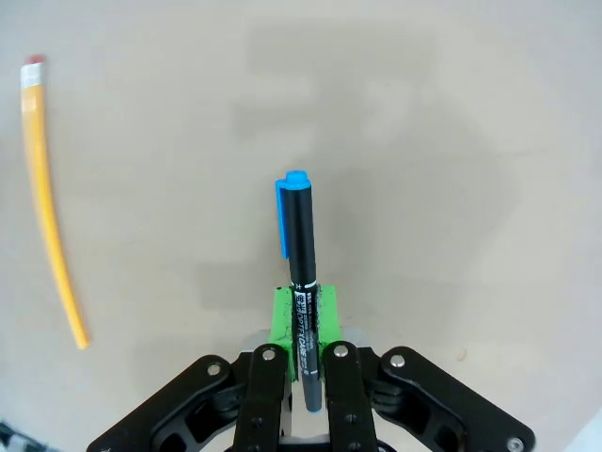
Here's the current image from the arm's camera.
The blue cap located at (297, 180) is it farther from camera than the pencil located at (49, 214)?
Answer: Nope
